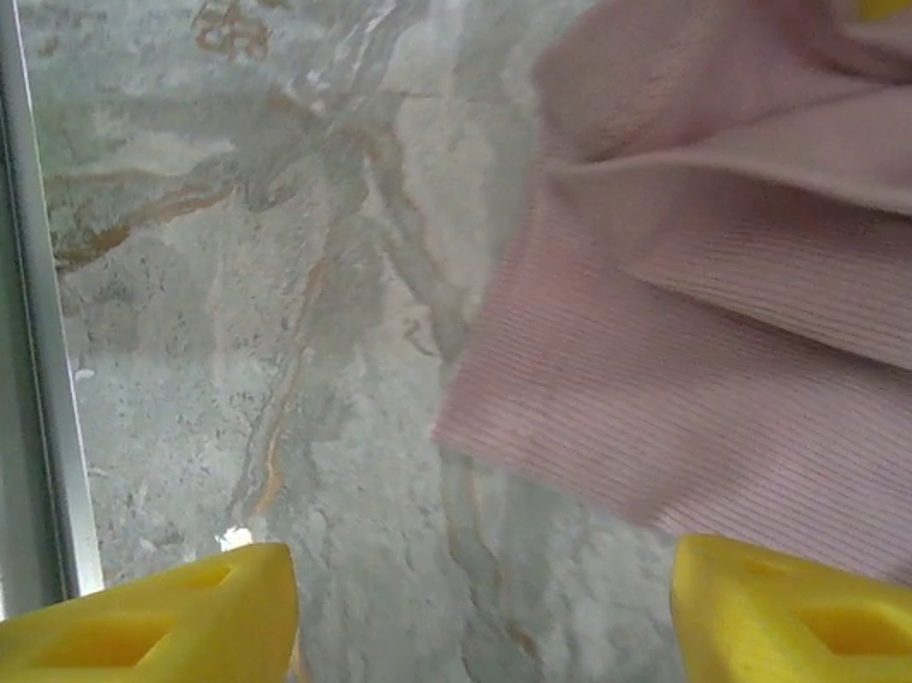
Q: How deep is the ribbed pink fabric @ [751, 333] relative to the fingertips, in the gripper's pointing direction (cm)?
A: 5.3
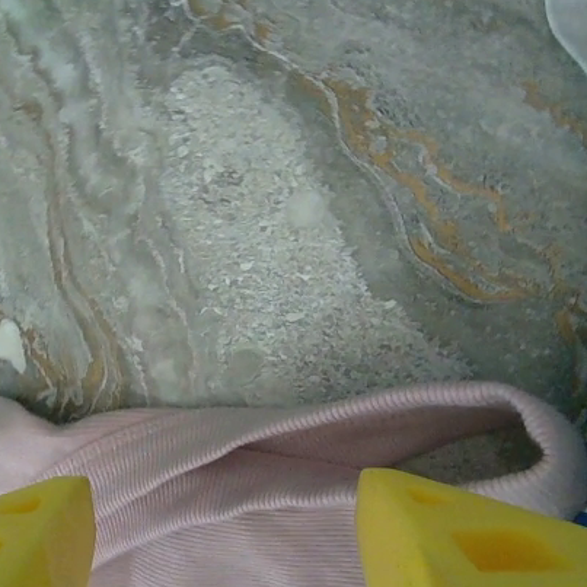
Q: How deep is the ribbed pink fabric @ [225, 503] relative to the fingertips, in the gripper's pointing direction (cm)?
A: 5.3
